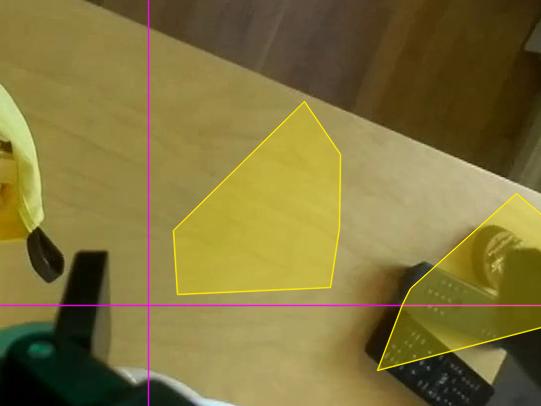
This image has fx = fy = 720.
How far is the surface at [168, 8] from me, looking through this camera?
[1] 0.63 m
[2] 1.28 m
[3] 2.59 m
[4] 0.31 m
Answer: 2
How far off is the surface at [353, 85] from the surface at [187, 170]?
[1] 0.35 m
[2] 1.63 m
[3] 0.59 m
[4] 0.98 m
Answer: 4
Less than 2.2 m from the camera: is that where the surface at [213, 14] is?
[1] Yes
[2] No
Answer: 1
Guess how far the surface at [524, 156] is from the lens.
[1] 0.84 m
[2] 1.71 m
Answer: 2
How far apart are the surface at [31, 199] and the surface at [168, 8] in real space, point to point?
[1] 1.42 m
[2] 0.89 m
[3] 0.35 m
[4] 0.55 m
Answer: 2
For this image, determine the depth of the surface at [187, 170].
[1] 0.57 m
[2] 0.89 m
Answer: 1
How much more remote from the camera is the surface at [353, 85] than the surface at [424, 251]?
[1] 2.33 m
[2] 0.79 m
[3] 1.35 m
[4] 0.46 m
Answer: 2
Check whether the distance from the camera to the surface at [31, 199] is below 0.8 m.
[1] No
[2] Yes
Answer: 2
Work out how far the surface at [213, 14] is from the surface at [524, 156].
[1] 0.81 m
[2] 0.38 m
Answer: 1
